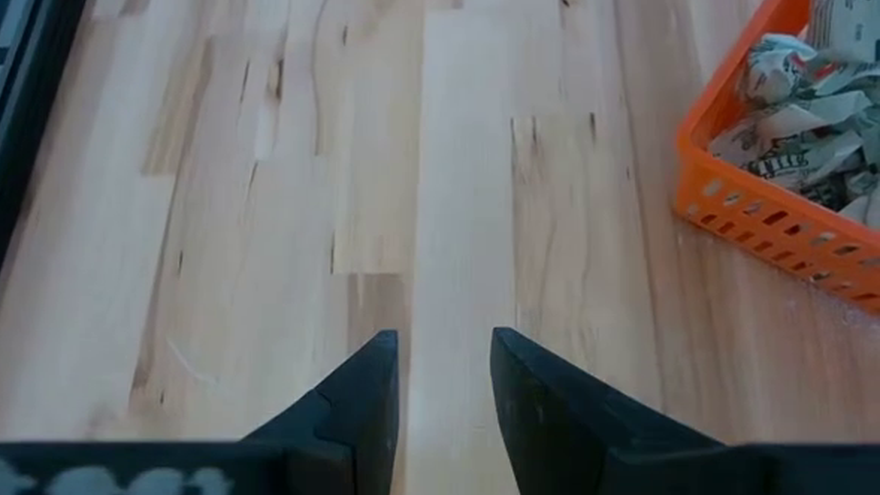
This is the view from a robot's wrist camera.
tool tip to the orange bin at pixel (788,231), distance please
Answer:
About 5.1 in from the orange bin.
